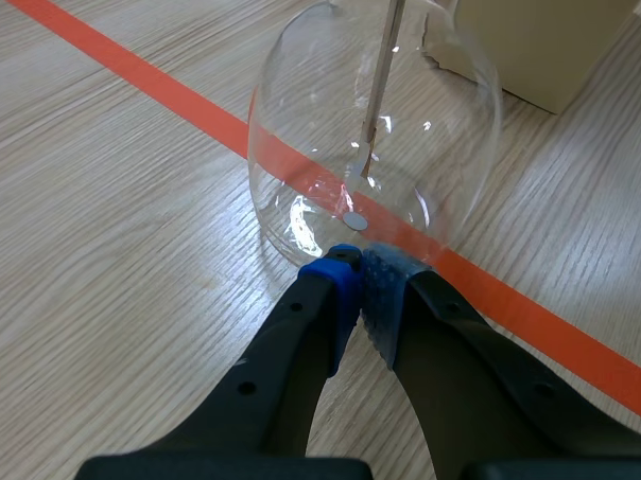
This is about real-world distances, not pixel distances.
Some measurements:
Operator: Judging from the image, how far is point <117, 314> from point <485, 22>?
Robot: 249 mm
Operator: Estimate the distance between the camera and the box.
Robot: 227 mm
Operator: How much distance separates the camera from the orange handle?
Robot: I can't answer that: there isn't an orange handle in the photo.
